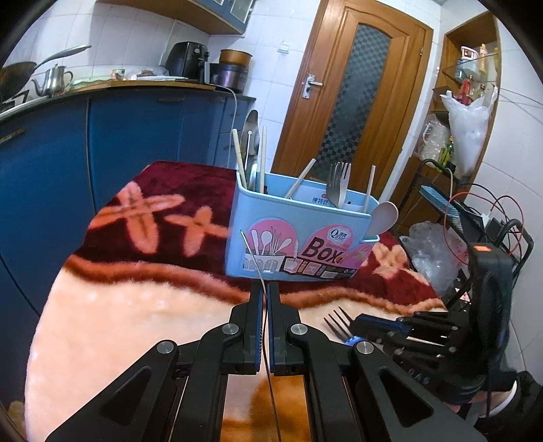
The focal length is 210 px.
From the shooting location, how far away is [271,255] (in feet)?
0.73

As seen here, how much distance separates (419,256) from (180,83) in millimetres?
977

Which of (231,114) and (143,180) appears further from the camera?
(231,114)

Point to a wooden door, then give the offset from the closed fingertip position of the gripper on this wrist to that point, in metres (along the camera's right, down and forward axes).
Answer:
[356,102], offset (0.606, -0.910, 0.991)

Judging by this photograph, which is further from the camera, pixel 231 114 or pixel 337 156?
pixel 337 156

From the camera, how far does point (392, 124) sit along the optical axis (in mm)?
1134

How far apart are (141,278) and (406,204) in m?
0.98

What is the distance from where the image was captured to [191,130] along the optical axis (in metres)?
0.87

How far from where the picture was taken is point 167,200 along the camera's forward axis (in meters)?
0.32

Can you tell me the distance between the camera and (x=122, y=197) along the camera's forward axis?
28.9 cm

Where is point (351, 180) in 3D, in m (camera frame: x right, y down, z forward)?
(0.622, -0.388, 1.427)

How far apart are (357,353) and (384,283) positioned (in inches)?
10.67

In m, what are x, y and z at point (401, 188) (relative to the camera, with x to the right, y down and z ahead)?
(0.890, -0.293, 1.155)

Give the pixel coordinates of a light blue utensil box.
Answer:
(299,235)

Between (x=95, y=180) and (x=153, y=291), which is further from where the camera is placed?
(x=95, y=180)

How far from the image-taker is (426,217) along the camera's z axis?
0.68m

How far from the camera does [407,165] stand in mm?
1121

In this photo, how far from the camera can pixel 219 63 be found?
105.5 centimetres

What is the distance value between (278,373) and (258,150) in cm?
20.6
